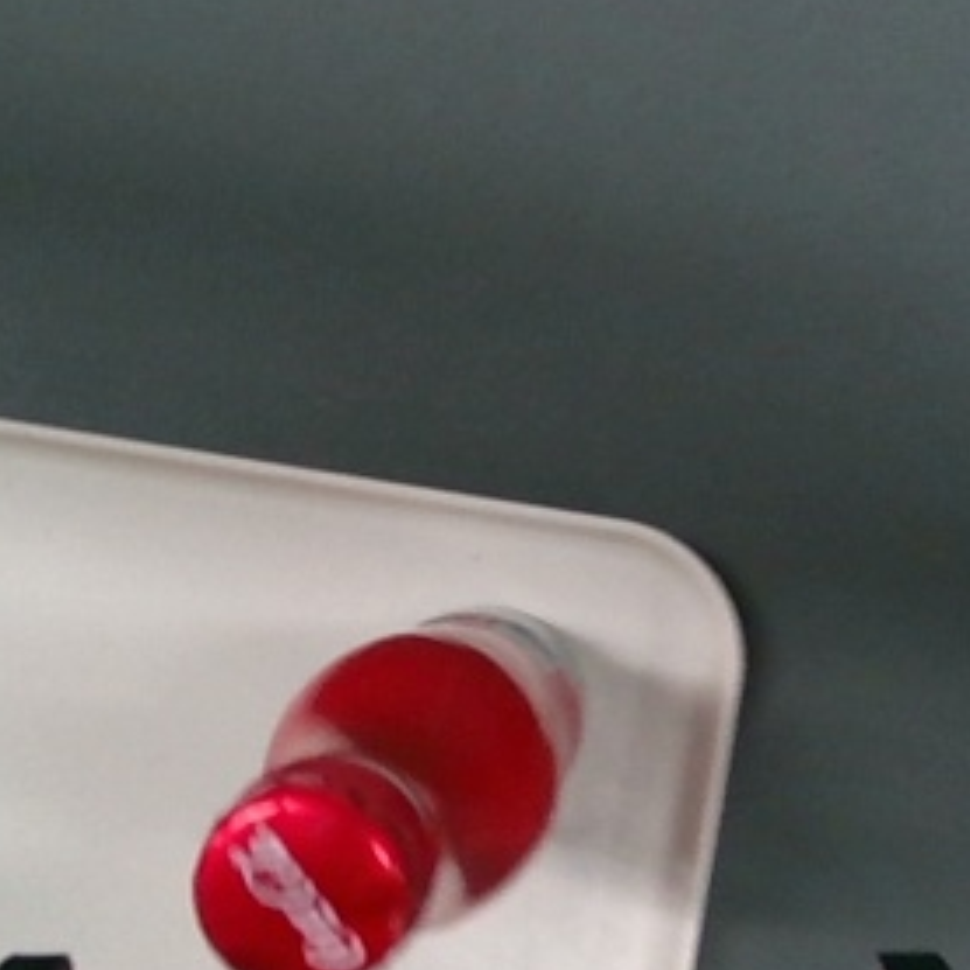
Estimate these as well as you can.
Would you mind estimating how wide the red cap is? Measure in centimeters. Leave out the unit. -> 3.6
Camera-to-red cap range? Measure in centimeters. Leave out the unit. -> 19.6
